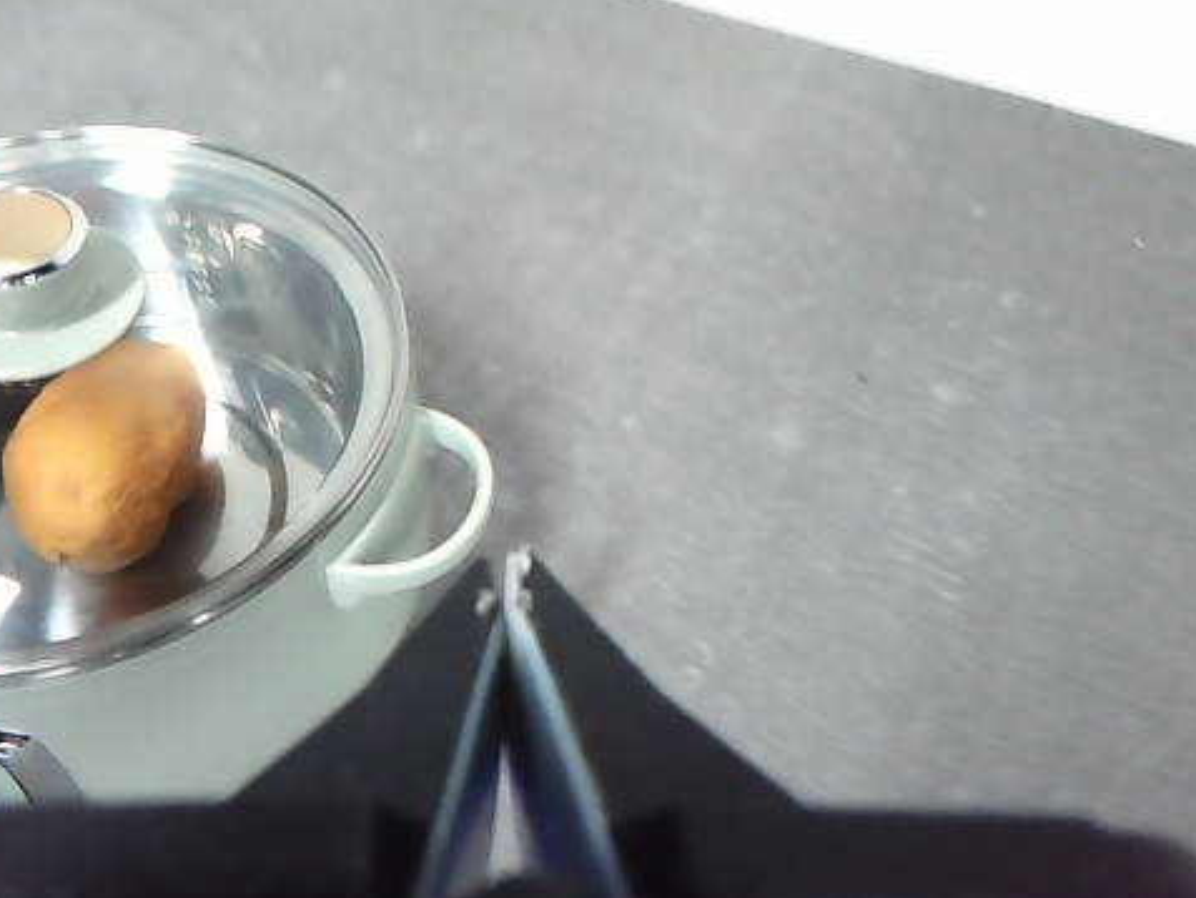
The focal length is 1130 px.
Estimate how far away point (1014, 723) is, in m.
0.446
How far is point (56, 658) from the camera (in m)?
0.309
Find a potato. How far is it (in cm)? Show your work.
Position in the image: (104, 447)
Endpoints: (40, 555), (174, 349)
Span in the image = sqrt((174 - 40)^2 + (555 - 349)^2) = 246 px
True span ≈ 8.9 cm
Distance = focal length * true span / span in the image = 1130 * 8.9 / 246 = 40.9 cm
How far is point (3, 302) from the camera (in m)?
0.330
